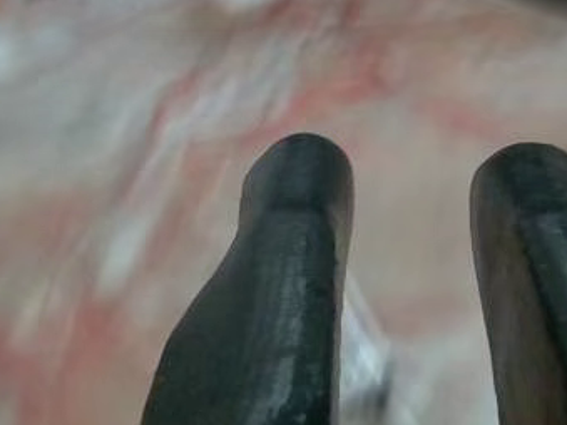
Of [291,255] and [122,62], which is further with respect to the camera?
[122,62]

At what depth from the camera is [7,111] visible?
52.4 cm

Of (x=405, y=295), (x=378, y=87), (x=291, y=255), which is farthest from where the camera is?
(x=378, y=87)

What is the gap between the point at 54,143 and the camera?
46.3 centimetres

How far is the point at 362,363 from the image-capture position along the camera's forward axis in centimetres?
25.7

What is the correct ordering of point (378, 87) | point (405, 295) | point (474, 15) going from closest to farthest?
point (405, 295), point (378, 87), point (474, 15)

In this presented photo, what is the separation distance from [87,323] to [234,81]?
0.230 meters

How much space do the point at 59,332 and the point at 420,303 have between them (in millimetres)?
156

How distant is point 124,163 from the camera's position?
422mm

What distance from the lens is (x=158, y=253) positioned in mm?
341

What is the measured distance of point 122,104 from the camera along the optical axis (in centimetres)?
49.1

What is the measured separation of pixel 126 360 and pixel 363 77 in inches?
9.83

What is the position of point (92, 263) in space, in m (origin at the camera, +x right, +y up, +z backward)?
(-0.091, -0.024, -0.346)

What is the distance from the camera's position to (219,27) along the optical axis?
23.10 inches

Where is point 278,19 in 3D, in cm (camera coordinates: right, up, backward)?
(-0.4, 16.5, -57.5)

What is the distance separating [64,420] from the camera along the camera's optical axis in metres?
0.271

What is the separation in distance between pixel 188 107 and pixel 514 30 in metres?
0.239

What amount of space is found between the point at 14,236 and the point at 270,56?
0.226 metres

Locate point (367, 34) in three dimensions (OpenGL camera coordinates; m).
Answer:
(0.065, 0.138, -0.514)

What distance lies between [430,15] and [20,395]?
0.392 metres

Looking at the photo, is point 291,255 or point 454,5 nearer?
point 291,255

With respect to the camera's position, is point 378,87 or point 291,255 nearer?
point 291,255

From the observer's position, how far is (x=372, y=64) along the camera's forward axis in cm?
46.7
